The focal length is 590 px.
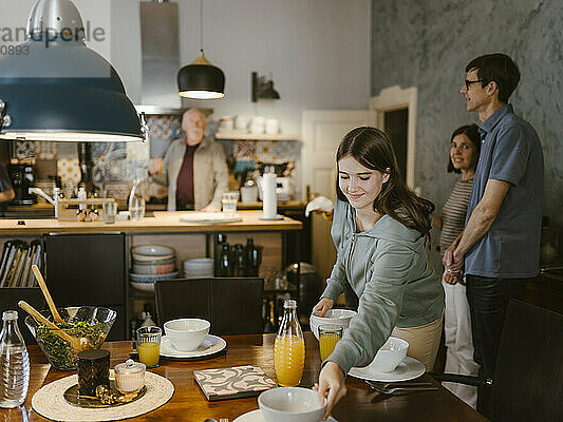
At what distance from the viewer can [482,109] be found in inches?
115

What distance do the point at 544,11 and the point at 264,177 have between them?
2.08 meters

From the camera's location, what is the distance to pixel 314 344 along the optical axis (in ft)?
6.83

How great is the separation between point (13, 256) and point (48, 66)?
7.73ft

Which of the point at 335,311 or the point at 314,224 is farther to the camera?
the point at 314,224

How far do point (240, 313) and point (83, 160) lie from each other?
442cm

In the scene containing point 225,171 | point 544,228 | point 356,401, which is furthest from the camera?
point 225,171

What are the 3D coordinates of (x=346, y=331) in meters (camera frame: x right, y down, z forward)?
(0.18, 0.33, 1.62)

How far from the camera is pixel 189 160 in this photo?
605 cm

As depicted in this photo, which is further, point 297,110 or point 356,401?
point 297,110

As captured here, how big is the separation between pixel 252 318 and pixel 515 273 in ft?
4.24

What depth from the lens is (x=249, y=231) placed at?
3.90 m

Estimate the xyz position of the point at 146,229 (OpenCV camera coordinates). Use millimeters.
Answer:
(-846, 116, 3697)

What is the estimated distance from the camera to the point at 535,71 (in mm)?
3895

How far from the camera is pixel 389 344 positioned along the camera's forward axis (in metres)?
1.85

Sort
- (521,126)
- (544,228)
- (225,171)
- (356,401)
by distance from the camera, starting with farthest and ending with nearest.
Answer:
(225,171), (544,228), (521,126), (356,401)

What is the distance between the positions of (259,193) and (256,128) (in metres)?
0.71

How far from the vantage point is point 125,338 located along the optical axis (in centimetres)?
366

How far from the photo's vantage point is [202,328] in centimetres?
202

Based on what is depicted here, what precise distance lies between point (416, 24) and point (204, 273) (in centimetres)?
323

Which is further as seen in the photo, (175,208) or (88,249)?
(175,208)

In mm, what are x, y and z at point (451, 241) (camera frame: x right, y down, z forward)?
(1009, 179, 3551)

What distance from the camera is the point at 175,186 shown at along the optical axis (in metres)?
6.14
